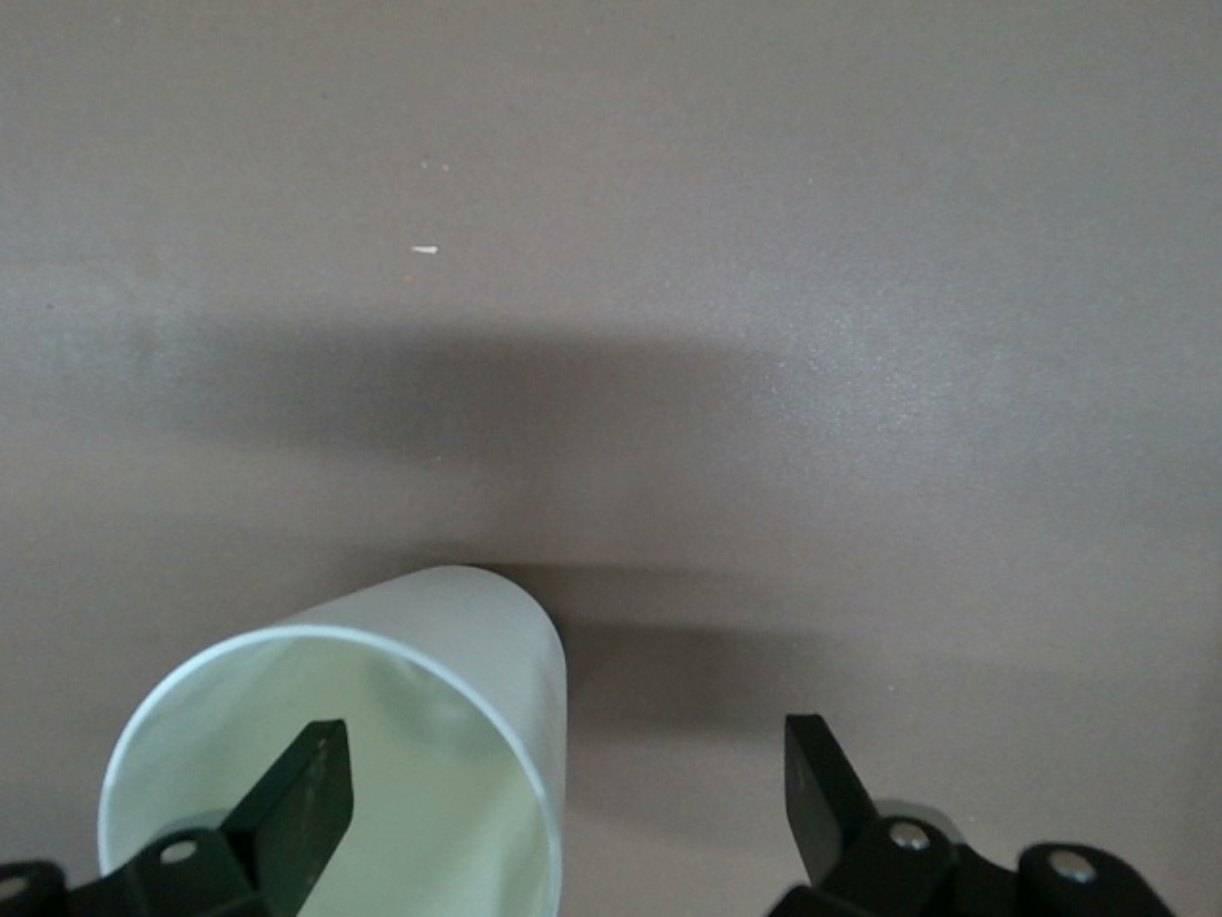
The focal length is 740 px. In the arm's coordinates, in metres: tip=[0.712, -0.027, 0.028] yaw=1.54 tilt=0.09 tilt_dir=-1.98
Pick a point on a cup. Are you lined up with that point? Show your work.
Cup: at (440, 663)
Where the gripper would land: (566, 730)
Error right in the picture ≈ -0.012 m
Error up in the picture ≈ 0.034 m
Picture right, in the arm's axes = (cos(yaw), sin(yaw)) = (cos(1.54), sin(1.54)) = (0.031, 1.000)
Picture up, in the arm's axes = (-sin(yaw), cos(yaw)) = (-1.000, 0.031)
Move = error right * picture right + error up * picture up = -0.012 * (0.031, 1.000) + 0.034 * (-1.000, 0.031) = (-0.034, -0.011) m
Target = tip + move = (0.712, -0.027) + (-0.034, -0.011) = (0.678, -0.038) m
Length of the move = sqrt((-0.034)^2 + (-0.011)^2) = 0.036 m
Lined up (within 0.02 m)? 0.036 >= 0.02, so no
